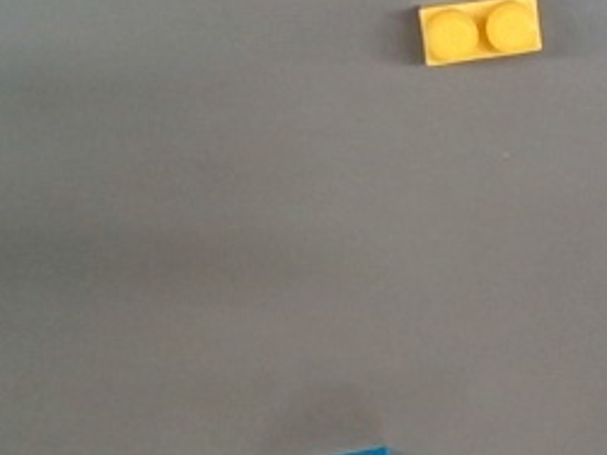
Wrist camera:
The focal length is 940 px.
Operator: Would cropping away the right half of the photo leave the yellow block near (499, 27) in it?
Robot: No
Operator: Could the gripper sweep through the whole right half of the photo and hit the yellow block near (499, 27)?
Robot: Yes
